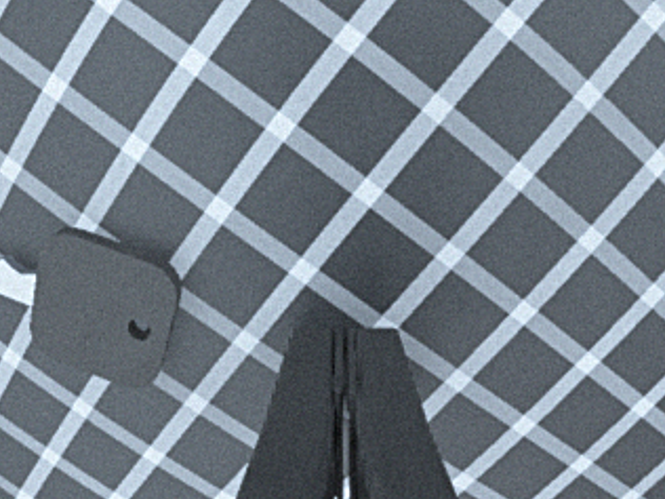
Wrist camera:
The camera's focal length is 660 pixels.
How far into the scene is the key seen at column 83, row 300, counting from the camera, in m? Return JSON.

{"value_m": 0.103}

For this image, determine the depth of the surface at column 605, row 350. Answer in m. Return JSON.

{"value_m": 0.106}

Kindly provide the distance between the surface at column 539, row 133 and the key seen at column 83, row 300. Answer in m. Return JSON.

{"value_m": 0.076}

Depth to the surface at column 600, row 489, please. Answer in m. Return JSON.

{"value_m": 0.117}

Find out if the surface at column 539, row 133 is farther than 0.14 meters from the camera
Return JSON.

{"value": false}

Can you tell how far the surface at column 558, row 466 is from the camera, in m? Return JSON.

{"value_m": 0.115}

